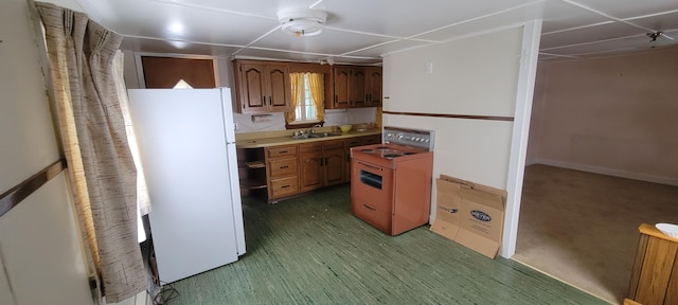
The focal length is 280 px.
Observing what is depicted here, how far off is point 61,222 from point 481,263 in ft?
9.23

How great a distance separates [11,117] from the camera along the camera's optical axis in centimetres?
74

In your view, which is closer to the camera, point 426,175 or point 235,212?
point 235,212

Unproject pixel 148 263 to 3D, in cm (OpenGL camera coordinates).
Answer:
(-166, -97, -247)

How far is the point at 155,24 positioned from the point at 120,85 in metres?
0.65

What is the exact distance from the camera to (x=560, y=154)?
5.57 meters

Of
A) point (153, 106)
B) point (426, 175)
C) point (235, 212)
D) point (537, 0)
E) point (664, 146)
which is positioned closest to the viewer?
point (537, 0)

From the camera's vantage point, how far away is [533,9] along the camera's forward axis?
1864mm

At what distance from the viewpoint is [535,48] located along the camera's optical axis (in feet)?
7.24

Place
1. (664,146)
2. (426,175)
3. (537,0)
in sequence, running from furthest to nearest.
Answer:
(664,146) → (426,175) → (537,0)

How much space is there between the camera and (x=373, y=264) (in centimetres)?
254

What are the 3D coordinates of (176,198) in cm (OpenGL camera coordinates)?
(-128, -36, -223)

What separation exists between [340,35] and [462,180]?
186 cm

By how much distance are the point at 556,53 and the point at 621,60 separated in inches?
63.4

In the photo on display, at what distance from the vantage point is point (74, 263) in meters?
1.04

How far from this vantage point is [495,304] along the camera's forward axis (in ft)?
6.64

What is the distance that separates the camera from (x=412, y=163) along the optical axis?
2979 millimetres

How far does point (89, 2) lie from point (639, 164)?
711 centimetres

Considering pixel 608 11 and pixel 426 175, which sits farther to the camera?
pixel 426 175

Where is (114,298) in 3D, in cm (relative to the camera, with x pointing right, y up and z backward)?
(-98, -64, -124)

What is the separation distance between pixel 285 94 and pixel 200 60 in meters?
1.20

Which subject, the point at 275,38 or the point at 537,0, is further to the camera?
the point at 275,38

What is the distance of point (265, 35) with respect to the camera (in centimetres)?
251
